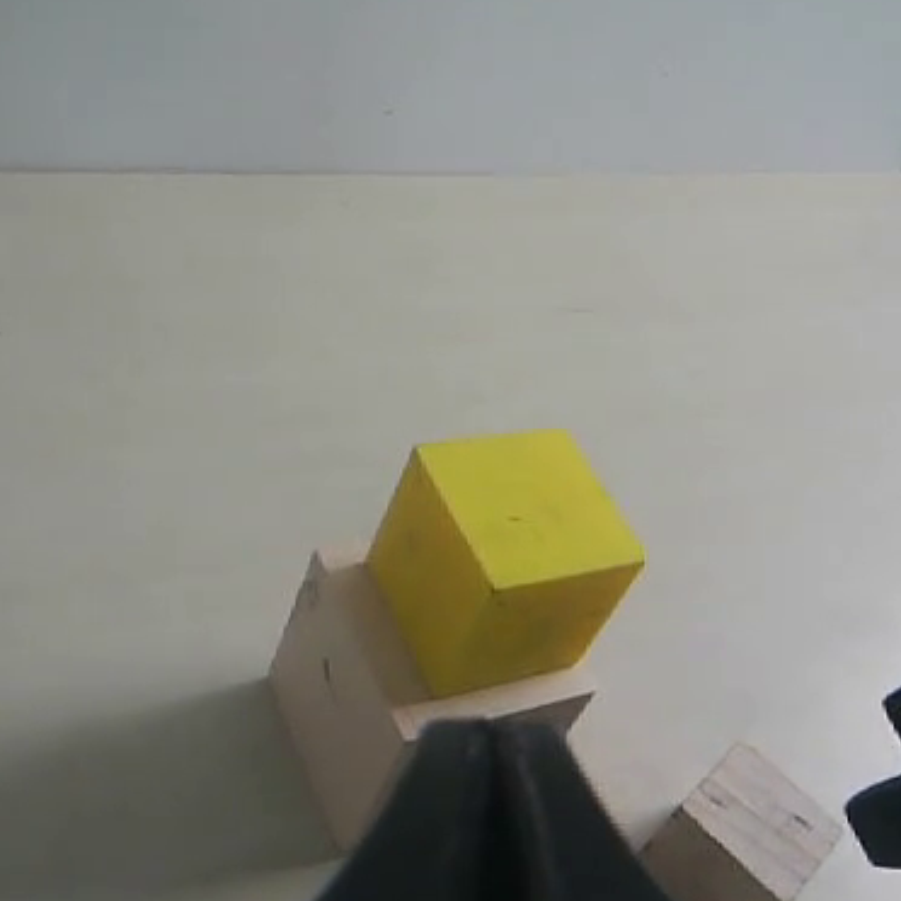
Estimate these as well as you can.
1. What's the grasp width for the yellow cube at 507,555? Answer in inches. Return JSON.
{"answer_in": 3.2}
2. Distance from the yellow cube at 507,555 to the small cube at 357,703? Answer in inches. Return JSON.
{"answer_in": 3.2}
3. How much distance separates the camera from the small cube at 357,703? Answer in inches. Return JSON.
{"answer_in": 15.5}
